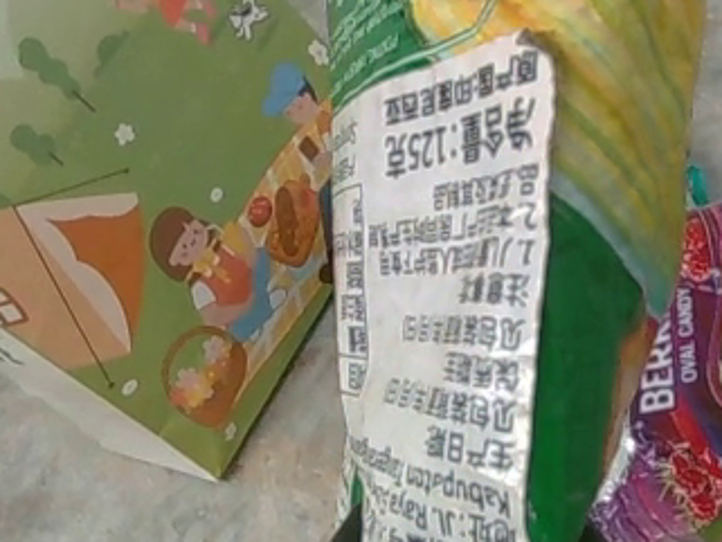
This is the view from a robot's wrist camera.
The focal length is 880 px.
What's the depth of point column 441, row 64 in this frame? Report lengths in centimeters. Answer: Around 6.4 centimeters.
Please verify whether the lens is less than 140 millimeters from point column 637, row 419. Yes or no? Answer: no
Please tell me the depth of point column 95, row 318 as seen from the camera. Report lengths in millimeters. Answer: The camera is 364 millimeters from point column 95, row 318.
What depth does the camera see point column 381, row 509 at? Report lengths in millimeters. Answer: The depth is 72 millimeters.
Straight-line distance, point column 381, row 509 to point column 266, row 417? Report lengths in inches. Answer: Around 14.4 inches.
